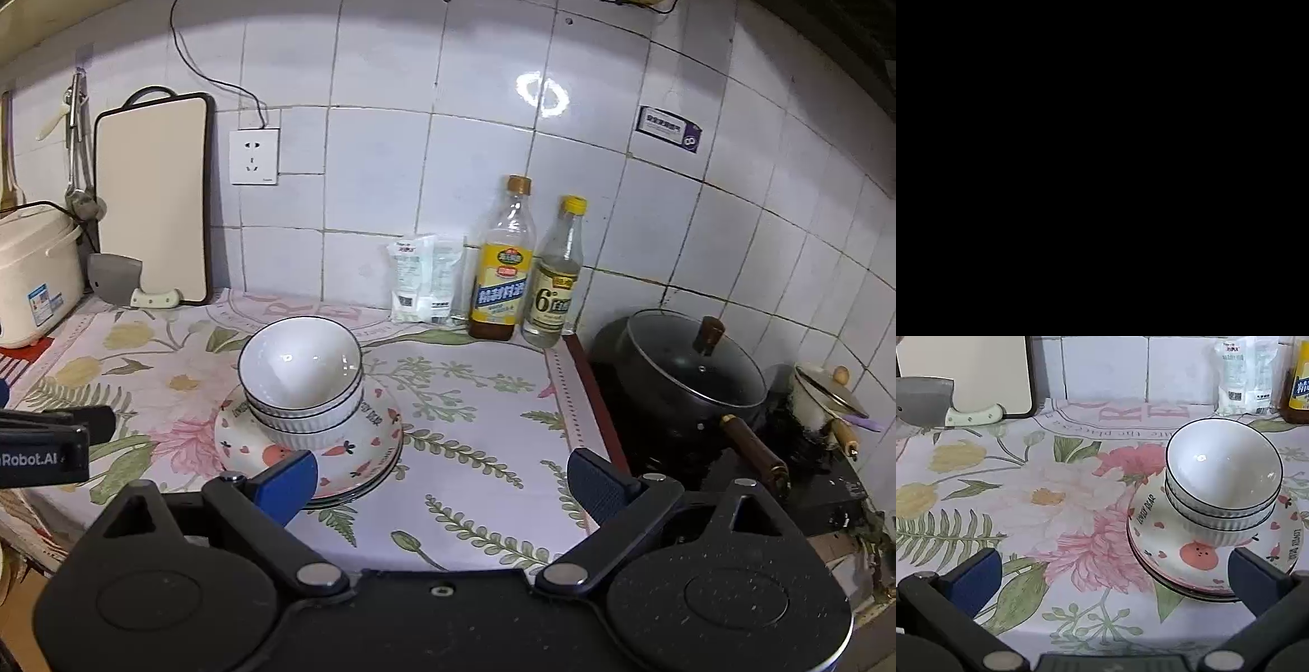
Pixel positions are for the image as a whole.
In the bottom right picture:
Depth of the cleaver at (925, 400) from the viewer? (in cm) 63 centimetres
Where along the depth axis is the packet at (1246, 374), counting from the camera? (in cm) 58 centimetres
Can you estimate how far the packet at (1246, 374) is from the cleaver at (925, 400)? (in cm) 58 centimetres
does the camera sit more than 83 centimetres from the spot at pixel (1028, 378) no
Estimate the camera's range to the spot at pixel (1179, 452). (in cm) 37 centimetres
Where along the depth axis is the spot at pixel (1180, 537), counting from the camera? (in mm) 419 millimetres
